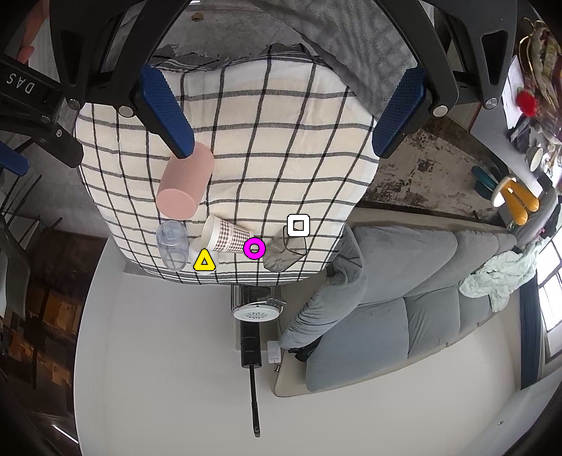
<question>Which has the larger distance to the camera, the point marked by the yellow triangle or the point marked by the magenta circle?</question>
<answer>the point marked by the magenta circle</answer>
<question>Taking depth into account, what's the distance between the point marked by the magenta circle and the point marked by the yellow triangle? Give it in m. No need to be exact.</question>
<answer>0.13m</answer>
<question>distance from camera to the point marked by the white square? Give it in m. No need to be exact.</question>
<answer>0.47m</answer>
